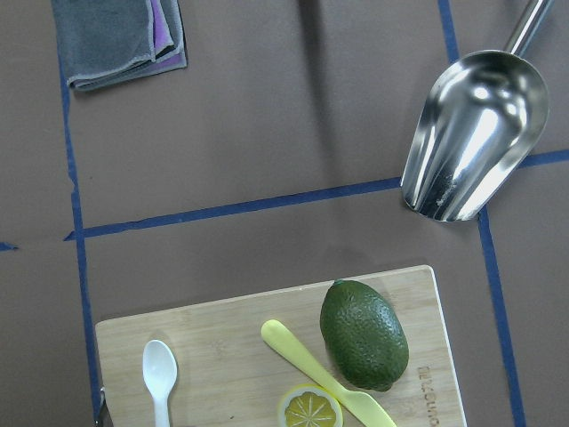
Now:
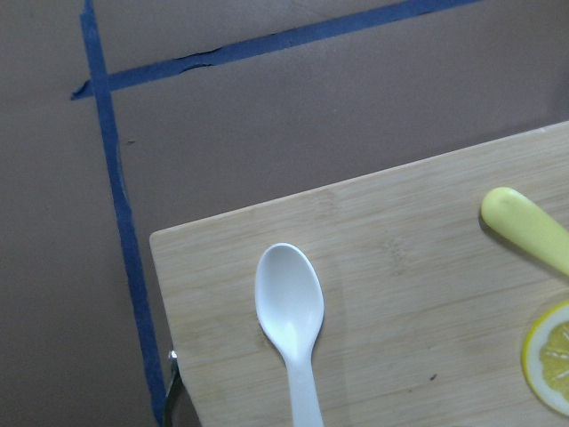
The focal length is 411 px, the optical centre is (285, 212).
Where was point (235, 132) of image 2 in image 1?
[147, 268]
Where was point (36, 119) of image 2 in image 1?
[45, 250]
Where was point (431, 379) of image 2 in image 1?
[231, 418]
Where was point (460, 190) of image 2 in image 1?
[254, 318]
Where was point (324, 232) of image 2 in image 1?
[183, 333]
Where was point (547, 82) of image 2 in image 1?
[316, 256]
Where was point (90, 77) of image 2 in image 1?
[74, 229]
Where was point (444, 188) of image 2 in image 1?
[246, 315]
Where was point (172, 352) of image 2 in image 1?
[103, 388]
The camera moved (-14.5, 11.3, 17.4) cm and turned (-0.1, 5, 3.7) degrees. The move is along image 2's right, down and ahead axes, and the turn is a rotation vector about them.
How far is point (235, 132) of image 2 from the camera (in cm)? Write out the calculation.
Same point in image 1: (147, 268)
Lens distortion: small
Corrected for the turn = (147, 268) rotated by (0.1, -5, -3.7) degrees = (110, 279)
Disparity in y = 279 − 132 = 147 px
Pixels from centre = 279 − 212 = 67 px
Depth = (focal length × move down − pixels from centre × move ahead) / disparity = (411 × 11.3 − 67 × 17.4) / 147 = (4644.3 − 1165.8) / 147 = 3478.5 / 147 = 23.7 cm
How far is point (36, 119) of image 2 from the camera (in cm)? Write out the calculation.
Same point in image 1: (45, 250)
Lens distortion: small
Corrected for the turn = (45, 250) rotated by (0.1, -5, -3.7) degrees = (-3, 269)
Disparity in y = 269 − 119 = 150 px
Pixels from centre = 269 − 212 = 57 px
Depth = (focal length × move down − pixels from centre × move ahead) / disparity = (411 × 11.3 − 57 × 17.4) / 150 = (4644.3 − 991.8) / 150 = 3652.5 / 150 = 24.4 cm
